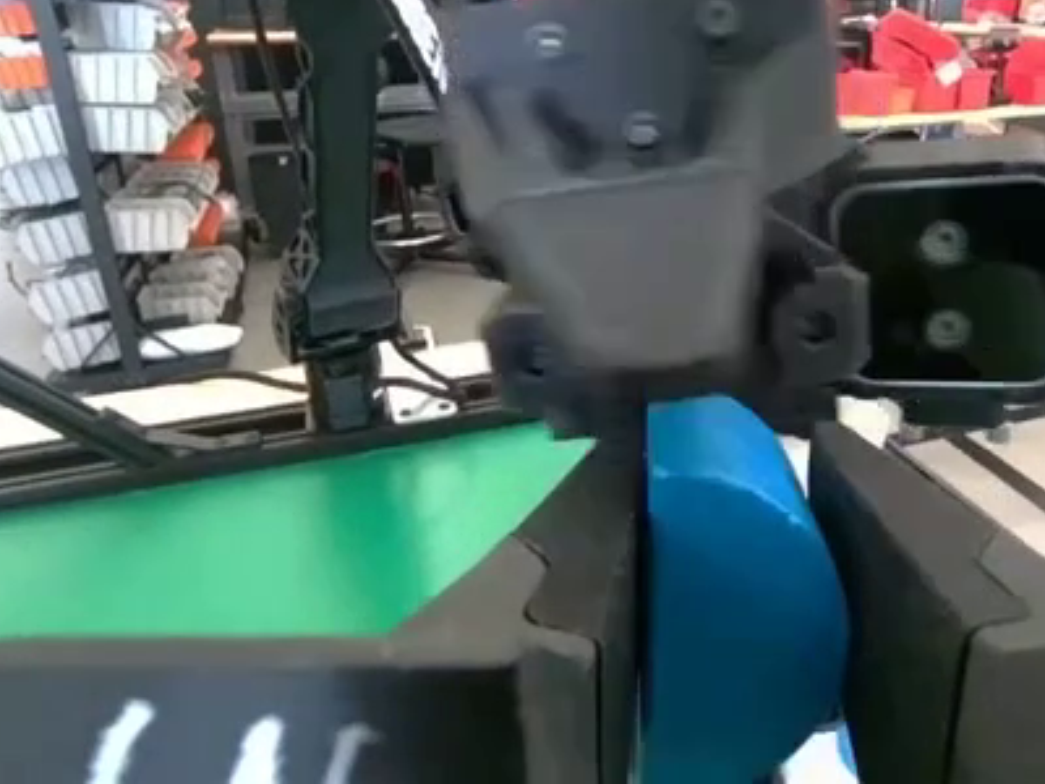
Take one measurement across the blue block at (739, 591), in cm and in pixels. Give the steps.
Actual size ≈ 1.9 cm
Edges: (650, 589), (843, 594)
Apparent size = √((843 - 650)² + (594 - 589)²) = 193 px
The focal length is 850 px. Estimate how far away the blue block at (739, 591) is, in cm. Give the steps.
Depth = focal length × actual size / apparent size = 850 × 1.9 / 193 = 8.4 cm
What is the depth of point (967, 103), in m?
2.63
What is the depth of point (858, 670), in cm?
8.2
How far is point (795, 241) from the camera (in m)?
0.17
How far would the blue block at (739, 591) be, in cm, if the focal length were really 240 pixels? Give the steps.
Depth = focal length × actual size / apparent size = 240 × 1.9 / 193 = 2.4 cm
